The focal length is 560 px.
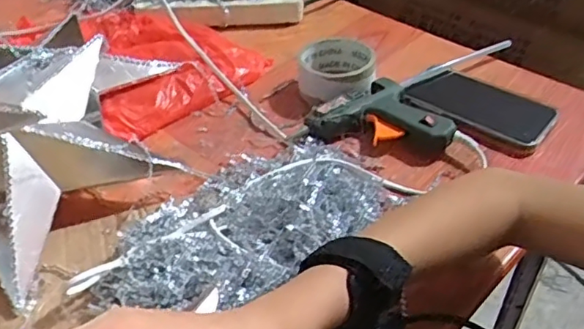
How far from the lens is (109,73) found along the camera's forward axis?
60.3 centimetres

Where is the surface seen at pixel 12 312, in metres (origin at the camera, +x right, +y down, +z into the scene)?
(-0.205, 0.109, 0.417)

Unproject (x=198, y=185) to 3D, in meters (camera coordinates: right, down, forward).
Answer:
(-0.087, 0.019, 0.524)

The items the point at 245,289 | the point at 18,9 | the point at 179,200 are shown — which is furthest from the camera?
the point at 18,9

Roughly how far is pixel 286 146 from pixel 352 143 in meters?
0.067

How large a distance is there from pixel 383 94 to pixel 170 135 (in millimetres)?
227

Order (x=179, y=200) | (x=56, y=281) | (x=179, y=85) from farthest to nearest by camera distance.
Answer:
(x=179, y=85) → (x=179, y=200) → (x=56, y=281)

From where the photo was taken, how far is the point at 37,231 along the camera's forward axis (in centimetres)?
44.5

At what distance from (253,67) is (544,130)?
0.332 meters

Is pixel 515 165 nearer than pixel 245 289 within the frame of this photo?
No

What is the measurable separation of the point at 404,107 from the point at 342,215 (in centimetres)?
17.5

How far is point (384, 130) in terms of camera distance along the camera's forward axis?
546 mm

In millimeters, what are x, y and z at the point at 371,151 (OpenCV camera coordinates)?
(77, -13, 544)

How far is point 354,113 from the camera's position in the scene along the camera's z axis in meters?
0.562

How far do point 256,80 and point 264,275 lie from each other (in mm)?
316

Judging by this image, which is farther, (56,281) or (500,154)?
(500,154)

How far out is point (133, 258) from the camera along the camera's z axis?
16.57 inches

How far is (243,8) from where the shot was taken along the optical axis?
0.782m

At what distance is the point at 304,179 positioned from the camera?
1.540 feet

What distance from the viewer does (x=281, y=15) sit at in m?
0.794

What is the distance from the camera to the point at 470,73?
25.74 inches

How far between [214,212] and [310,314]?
0.648 feet

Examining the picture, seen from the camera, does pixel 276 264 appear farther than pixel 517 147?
No
